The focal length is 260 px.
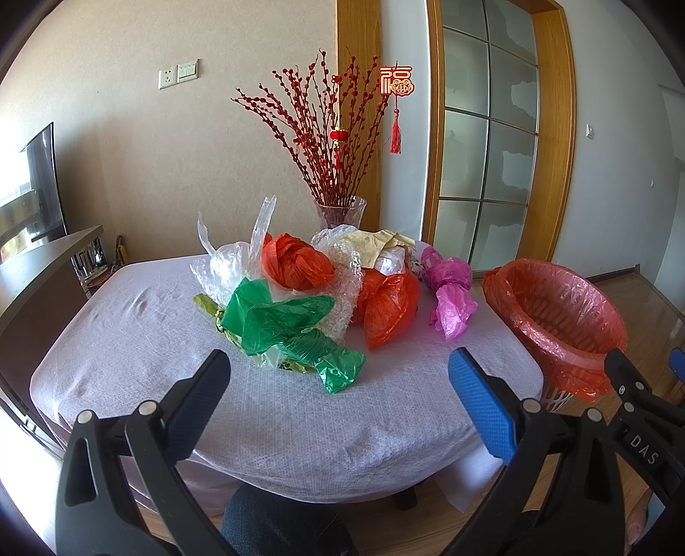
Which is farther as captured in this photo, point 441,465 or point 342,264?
point 342,264

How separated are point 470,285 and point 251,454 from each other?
31.2 centimetres

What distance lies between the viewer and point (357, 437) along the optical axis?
183 millimetres

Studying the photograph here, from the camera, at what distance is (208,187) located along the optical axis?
86.4 cm

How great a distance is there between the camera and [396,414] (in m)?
0.201

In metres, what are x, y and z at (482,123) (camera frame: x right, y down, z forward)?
(0.785, -0.866, 1.116)

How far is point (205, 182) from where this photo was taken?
2.793ft

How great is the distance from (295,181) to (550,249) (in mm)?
1530

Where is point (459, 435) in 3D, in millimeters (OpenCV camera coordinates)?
(105, 137, 185)

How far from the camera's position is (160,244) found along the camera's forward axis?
3.071ft

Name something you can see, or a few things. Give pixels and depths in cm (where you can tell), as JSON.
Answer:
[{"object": "dark cabinet", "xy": [39, 274]}, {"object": "pink bag", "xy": [452, 291], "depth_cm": 26.9}, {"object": "green bag", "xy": [296, 334], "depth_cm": 22.6}, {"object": "table", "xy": [129, 338], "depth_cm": 26.4}, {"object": "red bag", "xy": [557, 317], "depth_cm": 42.3}]

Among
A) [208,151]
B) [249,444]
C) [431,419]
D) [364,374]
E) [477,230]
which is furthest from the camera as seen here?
[477,230]

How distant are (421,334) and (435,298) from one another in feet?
0.270

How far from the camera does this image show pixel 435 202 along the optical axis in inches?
39.85

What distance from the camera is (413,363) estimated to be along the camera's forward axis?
0.252 m

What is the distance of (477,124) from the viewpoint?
3.666 feet

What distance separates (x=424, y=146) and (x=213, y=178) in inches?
32.15

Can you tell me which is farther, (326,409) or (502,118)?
(502,118)
